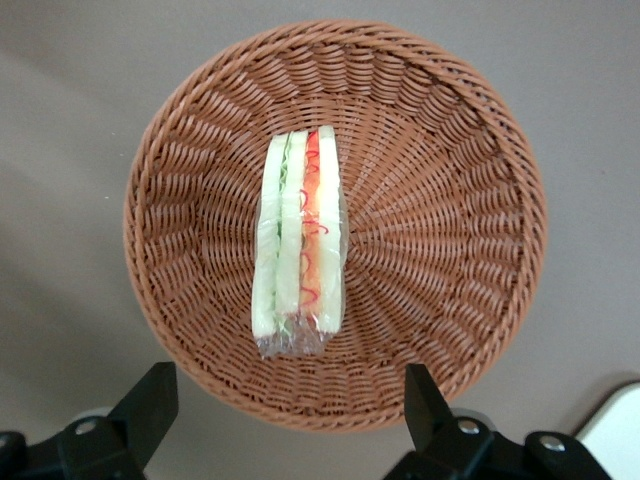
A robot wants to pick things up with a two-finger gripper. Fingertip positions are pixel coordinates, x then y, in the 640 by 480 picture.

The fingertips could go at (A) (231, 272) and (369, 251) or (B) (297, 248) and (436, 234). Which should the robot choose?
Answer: A

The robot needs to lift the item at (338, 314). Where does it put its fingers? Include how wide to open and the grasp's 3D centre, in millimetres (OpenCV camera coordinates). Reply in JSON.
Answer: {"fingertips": [[242, 254], [357, 251]], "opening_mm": 68, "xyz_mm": [-14, 4, 228]}

